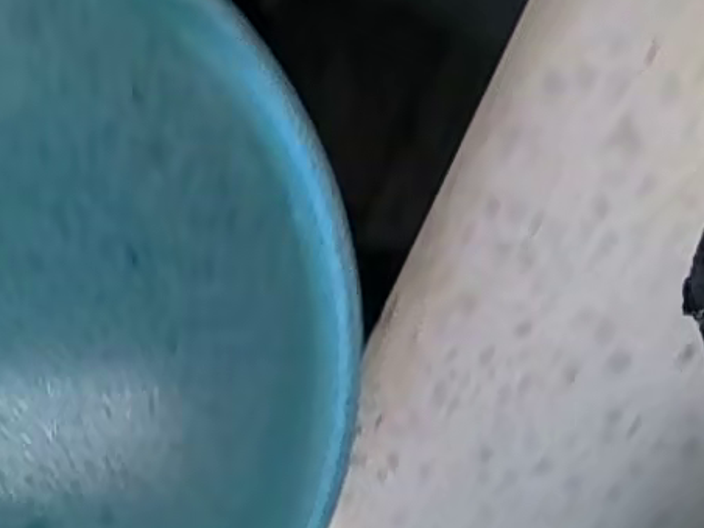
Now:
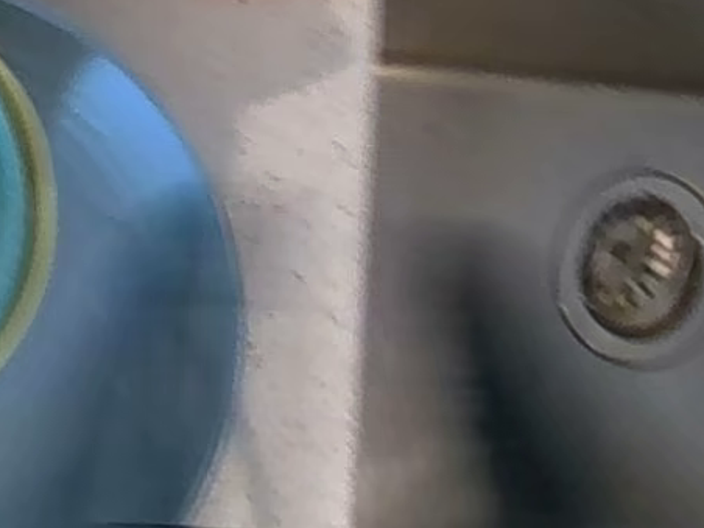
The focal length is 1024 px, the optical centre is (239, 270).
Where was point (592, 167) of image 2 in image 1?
out of view
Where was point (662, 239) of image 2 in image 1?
out of view
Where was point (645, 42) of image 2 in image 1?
out of view
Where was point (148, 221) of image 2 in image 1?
out of view
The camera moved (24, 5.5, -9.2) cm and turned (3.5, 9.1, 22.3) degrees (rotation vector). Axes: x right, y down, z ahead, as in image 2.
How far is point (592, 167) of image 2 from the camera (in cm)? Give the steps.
Match in image 1: out of view, so can't triangulate
Depth ≈ 61.0 cm
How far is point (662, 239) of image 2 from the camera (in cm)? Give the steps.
Match in image 1: out of view, so can't triangulate
Depth ≈ 62.4 cm
